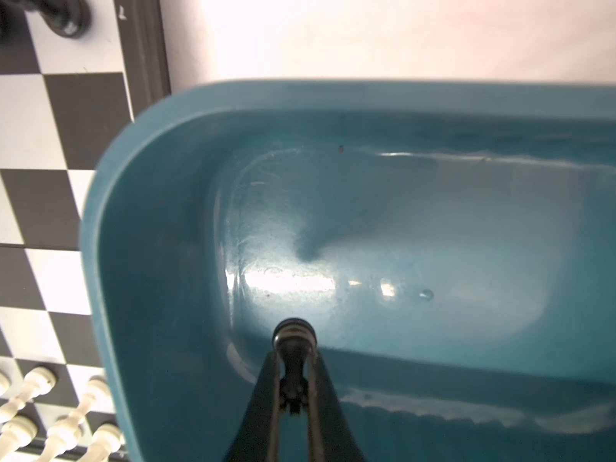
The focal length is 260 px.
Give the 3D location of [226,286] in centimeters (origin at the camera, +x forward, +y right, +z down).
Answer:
(13.9, -4.5, 2.8)

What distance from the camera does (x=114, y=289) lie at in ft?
0.246

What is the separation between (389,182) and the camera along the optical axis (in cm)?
11.7

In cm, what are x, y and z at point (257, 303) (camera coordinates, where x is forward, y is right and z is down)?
(14.4, -2.9, 3.7)

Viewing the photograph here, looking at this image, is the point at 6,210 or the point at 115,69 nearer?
the point at 115,69

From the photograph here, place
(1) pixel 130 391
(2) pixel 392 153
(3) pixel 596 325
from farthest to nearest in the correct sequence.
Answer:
(3) pixel 596 325 → (2) pixel 392 153 → (1) pixel 130 391

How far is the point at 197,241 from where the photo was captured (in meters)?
0.117

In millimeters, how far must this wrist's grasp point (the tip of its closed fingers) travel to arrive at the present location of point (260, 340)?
62

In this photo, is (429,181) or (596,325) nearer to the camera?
(429,181)

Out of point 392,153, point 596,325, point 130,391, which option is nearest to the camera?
point 130,391

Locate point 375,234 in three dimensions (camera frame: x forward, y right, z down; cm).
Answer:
(12.7, 3.1, 0.1)

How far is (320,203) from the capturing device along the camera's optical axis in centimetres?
12.2

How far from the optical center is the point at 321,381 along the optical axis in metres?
0.078

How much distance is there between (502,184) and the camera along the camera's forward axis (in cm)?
11.5

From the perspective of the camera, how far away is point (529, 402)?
0.507 ft

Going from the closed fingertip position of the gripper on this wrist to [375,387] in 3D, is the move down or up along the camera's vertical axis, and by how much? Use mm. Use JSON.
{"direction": "down", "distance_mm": 40}

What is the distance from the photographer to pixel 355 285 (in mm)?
137

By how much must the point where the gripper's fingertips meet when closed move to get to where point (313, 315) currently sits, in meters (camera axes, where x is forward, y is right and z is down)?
(0.049, 0.010, -0.003)

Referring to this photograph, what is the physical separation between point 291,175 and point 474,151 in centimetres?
7.7

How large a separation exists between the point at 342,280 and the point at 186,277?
0.075 metres

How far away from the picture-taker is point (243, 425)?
0.064 metres

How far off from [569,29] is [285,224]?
0.423 ft

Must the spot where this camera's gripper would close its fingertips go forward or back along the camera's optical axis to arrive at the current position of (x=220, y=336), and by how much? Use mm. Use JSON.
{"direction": "forward", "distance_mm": 48}

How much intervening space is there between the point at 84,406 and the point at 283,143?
17.5 centimetres

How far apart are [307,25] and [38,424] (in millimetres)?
282

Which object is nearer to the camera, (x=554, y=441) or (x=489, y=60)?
(x=489, y=60)

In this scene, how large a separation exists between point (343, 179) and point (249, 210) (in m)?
0.047
